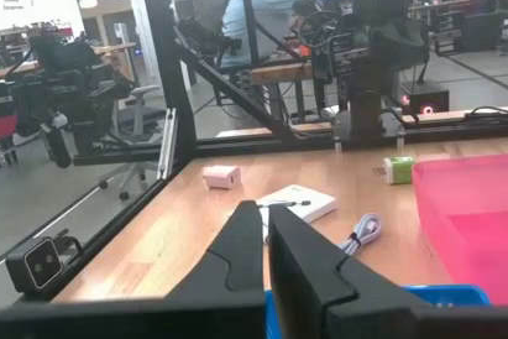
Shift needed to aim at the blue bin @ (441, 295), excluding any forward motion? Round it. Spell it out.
thirteen centimetres right and thirteen centimetres down

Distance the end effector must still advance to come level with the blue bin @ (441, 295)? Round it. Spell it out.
thirteen centimetres

